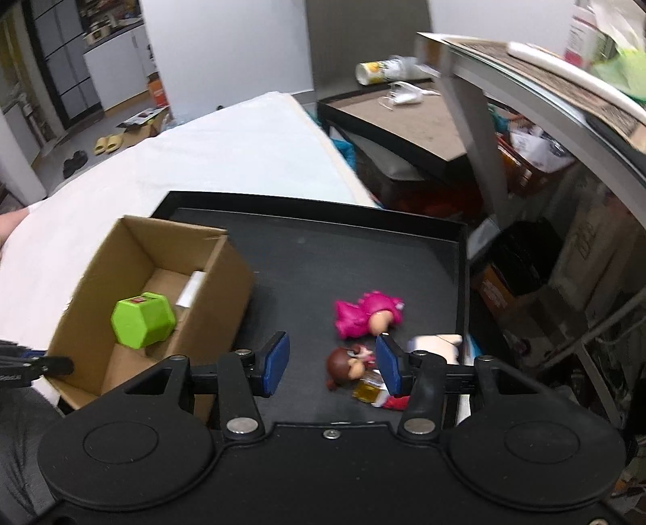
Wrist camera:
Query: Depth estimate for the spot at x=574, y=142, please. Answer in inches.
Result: 6
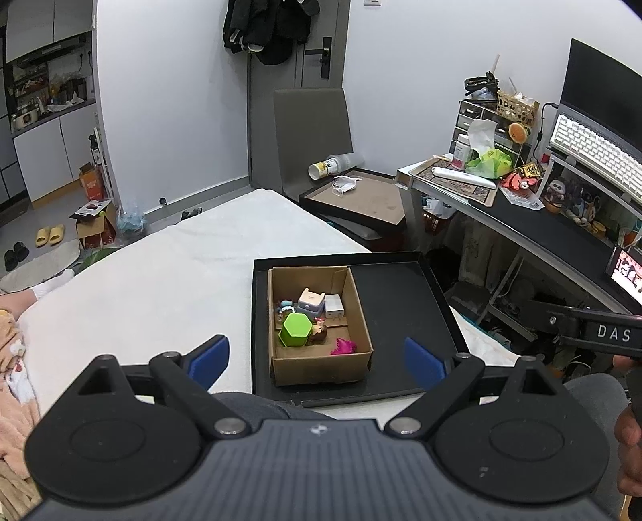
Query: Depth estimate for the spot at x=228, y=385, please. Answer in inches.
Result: 19
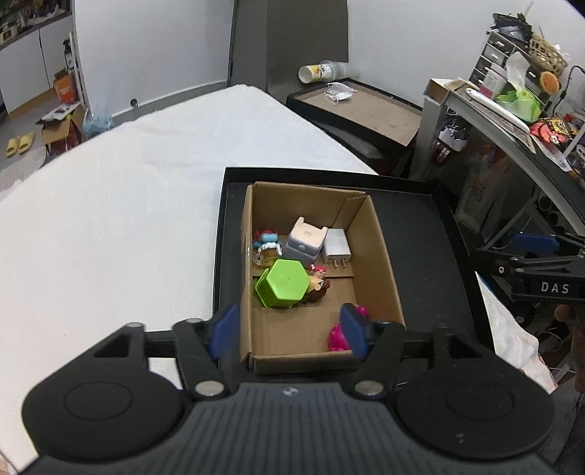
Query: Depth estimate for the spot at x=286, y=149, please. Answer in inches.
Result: 21
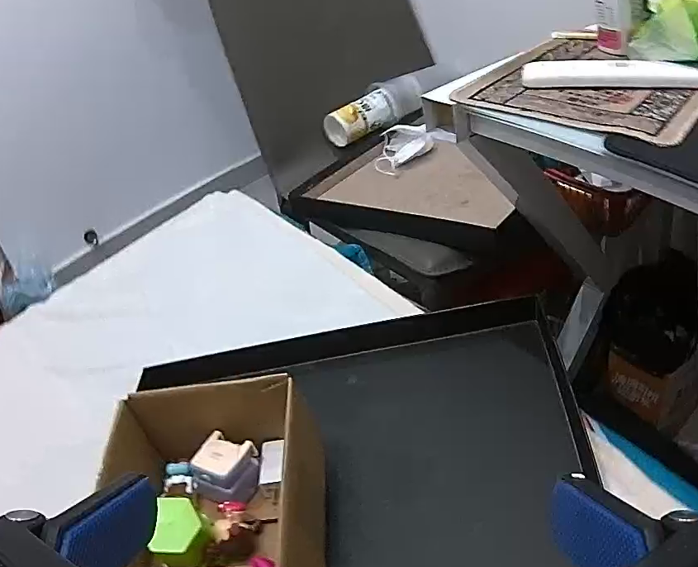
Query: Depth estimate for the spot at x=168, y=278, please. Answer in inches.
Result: 33
